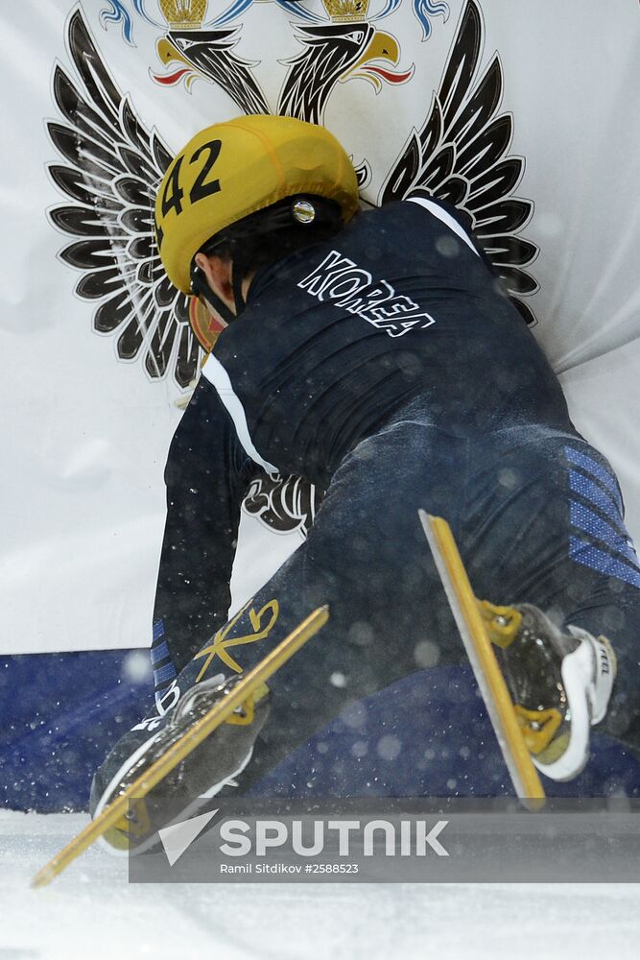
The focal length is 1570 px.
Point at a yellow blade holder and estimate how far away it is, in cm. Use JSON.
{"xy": [183, 744], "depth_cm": 161.8}
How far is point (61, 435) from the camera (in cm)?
232.3
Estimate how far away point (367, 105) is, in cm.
213.4
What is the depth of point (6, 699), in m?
2.393
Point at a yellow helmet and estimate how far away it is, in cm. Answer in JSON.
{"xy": [244, 180], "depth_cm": 196.9}
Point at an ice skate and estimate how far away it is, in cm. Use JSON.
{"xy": [526, 675], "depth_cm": 156.5}
